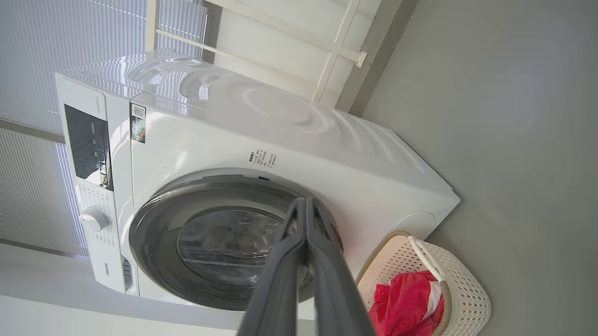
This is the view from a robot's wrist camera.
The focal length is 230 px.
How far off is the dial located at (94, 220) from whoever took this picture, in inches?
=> The depth is 19.5 in.
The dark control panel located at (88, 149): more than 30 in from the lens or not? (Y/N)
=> N
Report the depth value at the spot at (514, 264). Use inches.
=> 16.3 in, roughly.
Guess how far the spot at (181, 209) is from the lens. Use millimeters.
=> 468 mm from the camera.
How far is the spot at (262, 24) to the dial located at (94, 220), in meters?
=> About 1.150 m.
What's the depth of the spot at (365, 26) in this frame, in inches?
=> Estimated at 47.8 in.
